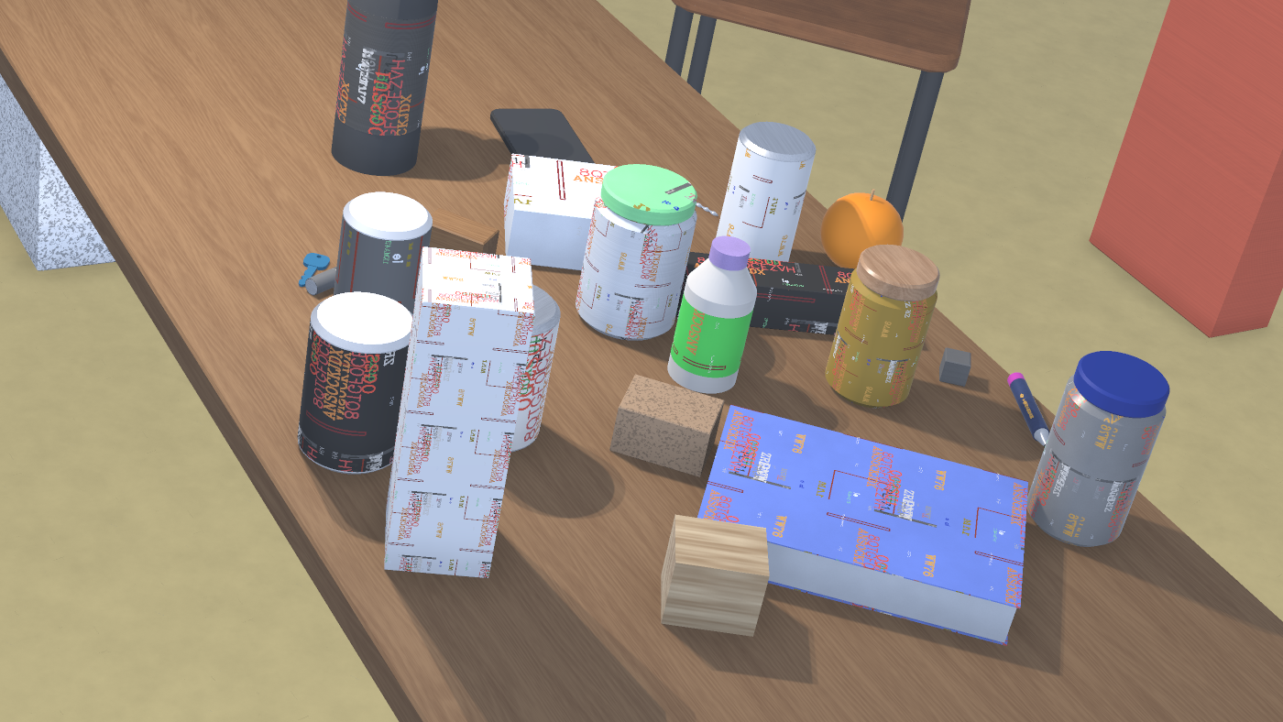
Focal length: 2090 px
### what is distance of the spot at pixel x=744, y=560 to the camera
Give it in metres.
1.38m

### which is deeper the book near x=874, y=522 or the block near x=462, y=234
the block

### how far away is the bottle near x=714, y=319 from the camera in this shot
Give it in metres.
1.60m

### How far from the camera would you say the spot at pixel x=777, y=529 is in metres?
1.45m

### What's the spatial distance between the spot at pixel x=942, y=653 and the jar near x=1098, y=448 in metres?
0.20m

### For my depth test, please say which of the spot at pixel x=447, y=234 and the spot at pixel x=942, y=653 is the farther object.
the spot at pixel x=447, y=234

